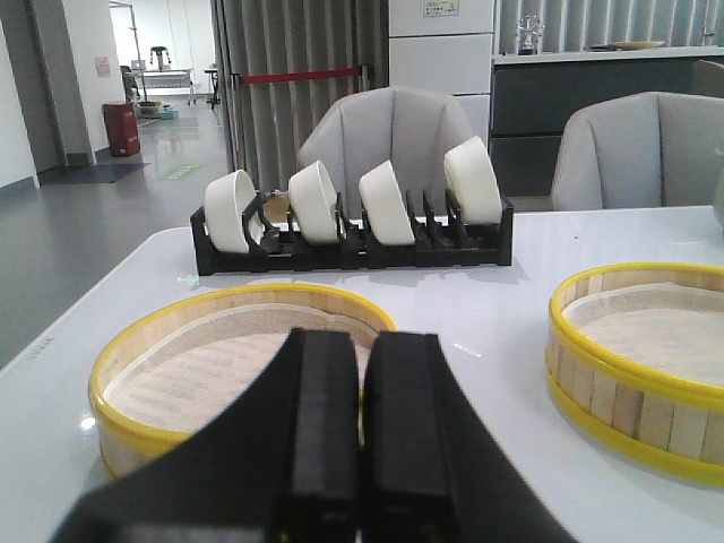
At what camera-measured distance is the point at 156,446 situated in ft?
1.05

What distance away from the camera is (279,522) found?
0.07 meters

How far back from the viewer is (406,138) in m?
1.56

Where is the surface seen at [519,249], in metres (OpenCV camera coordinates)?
(0.217, 0.004, 0.770)

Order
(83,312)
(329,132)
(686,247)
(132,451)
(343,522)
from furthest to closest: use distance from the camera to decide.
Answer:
(329,132)
(686,247)
(83,312)
(132,451)
(343,522)

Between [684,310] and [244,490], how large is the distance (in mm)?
542

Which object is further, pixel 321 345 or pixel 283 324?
pixel 283 324

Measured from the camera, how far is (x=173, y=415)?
1.309 ft

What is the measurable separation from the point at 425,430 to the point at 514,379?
413 mm

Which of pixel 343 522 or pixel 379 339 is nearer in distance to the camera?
pixel 343 522

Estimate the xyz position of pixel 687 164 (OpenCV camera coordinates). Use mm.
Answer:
(619, -156, 1068)

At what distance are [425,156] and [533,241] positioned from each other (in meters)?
0.78

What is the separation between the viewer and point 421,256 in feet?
2.33

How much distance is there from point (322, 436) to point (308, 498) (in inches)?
0.44

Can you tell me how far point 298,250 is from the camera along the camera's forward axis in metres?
0.73

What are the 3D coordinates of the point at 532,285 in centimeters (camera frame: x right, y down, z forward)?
(19.9, 4.6, 65.4)

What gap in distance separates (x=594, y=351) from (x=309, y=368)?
1.097ft

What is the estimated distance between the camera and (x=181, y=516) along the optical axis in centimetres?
6.2

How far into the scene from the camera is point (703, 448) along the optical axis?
1.138 ft

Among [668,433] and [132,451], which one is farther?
[668,433]

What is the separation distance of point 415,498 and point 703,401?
0.34 m

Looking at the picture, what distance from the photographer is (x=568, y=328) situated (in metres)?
0.41

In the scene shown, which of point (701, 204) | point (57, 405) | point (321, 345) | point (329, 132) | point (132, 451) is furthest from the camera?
point (329, 132)
